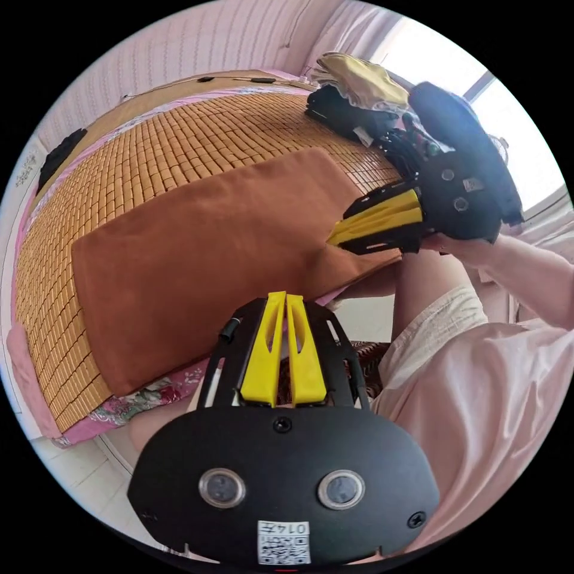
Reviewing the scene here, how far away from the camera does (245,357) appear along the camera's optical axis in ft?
0.240

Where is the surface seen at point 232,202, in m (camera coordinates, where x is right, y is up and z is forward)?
(-0.100, 0.157, 0.262)

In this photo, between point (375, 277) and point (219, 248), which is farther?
point (375, 277)

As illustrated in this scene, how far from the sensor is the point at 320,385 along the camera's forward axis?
0.063 meters

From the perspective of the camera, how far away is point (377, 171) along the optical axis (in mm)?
427

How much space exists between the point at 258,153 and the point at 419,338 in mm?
541

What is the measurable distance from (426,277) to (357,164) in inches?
15.26

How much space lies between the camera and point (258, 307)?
103 millimetres

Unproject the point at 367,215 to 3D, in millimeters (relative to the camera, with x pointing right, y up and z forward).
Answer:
(78, 76, 146)

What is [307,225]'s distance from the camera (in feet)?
0.914

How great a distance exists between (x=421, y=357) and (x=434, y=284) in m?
0.175

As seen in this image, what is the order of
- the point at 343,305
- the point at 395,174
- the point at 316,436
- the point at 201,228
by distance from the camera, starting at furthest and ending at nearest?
the point at 343,305 → the point at 395,174 → the point at 201,228 → the point at 316,436

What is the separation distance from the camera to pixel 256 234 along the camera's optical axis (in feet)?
0.842

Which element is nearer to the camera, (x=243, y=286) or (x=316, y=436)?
(x=316, y=436)

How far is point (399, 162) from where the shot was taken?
432 mm

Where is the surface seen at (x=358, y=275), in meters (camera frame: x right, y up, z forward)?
(0.119, 0.030, 0.275)

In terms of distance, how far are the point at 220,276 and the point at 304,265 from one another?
12.8cm

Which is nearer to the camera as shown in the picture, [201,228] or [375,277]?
[201,228]

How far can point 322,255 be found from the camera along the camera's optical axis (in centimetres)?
27.0

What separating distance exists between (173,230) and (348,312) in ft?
2.965

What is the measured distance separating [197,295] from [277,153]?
1.283 feet

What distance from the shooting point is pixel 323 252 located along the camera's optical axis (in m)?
0.271

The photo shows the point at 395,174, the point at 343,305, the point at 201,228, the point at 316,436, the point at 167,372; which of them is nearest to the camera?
the point at 316,436
